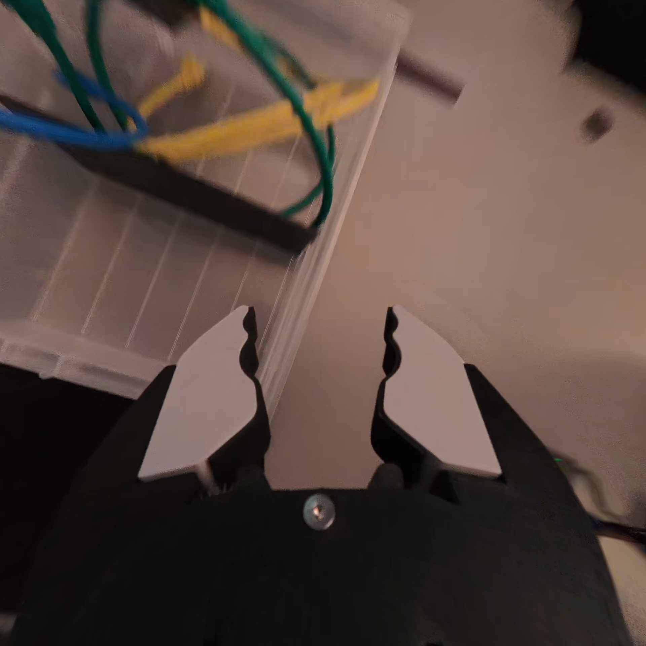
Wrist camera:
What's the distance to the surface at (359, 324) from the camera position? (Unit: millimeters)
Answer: roughly 268 millimeters
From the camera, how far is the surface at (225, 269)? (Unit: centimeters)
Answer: roughly 24.4 centimeters
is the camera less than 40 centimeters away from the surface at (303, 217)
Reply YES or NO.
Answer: YES
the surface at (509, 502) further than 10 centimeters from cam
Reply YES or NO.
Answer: NO
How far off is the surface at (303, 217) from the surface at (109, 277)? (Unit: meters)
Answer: roughly 0.175 meters
